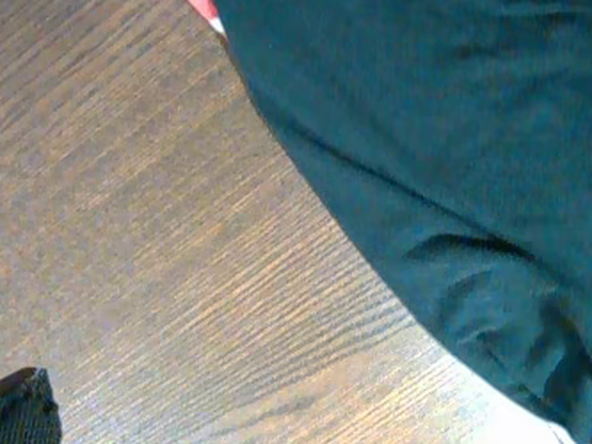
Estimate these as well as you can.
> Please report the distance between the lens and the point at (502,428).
28.1 centimetres
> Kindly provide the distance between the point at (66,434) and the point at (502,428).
21.0 centimetres
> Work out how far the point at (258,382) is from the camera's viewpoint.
27.8 centimetres
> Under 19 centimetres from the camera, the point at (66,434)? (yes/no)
no
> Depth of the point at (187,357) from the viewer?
27.5 centimetres
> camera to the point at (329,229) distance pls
26.0 centimetres
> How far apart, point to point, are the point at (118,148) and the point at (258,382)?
12.6 centimetres
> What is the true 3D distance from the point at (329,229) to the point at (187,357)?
9.0 centimetres
